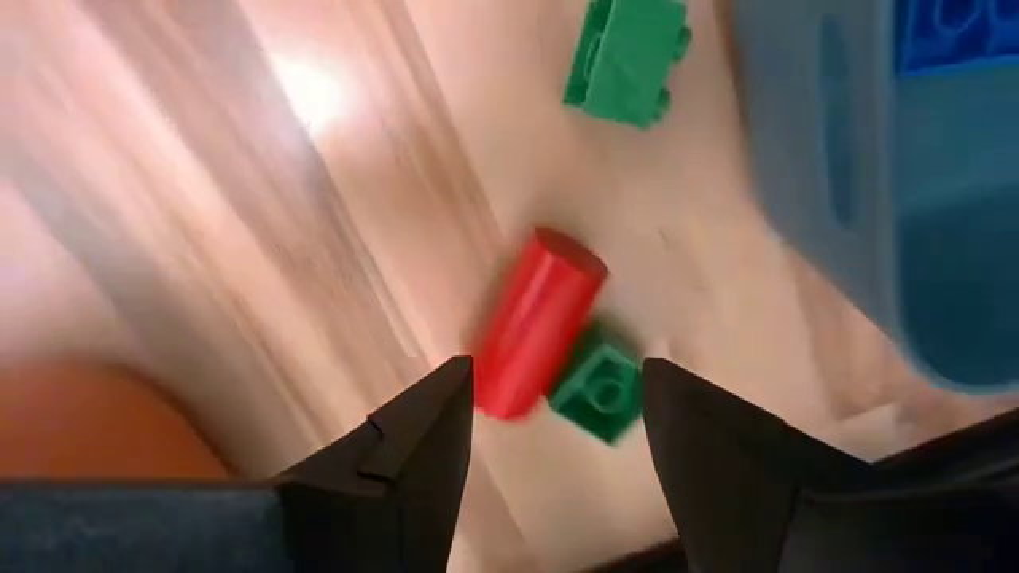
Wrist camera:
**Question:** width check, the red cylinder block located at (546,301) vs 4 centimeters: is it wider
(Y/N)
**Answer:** N

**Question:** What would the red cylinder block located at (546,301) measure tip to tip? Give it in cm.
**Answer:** about 6.5 centimeters

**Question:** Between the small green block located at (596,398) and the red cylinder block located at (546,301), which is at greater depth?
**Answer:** the small green block

